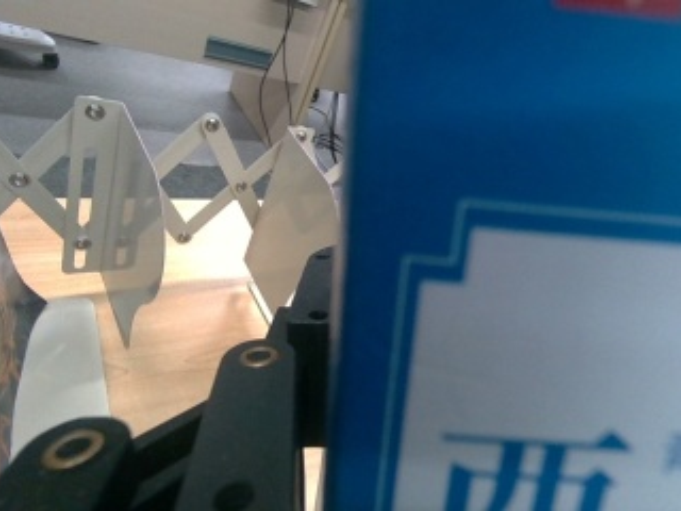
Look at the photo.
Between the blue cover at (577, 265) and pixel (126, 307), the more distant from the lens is pixel (126, 307).
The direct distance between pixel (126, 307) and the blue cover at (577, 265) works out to 29.6 centimeters.
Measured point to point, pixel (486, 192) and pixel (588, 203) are 1.1 centimeters apart.
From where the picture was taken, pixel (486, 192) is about 4.9 centimeters away.
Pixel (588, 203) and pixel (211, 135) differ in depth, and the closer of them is pixel (588, 203).
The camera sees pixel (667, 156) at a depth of 4.5 centimeters.
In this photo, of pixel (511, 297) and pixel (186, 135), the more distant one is pixel (186, 135).
